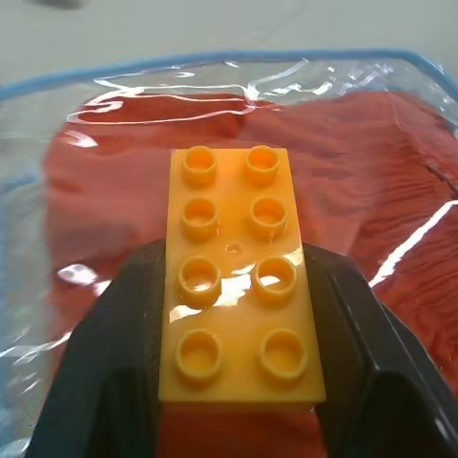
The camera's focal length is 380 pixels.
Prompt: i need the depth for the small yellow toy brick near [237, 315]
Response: 7.8 centimetres.

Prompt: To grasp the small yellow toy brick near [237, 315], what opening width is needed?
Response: 3.1 centimetres.

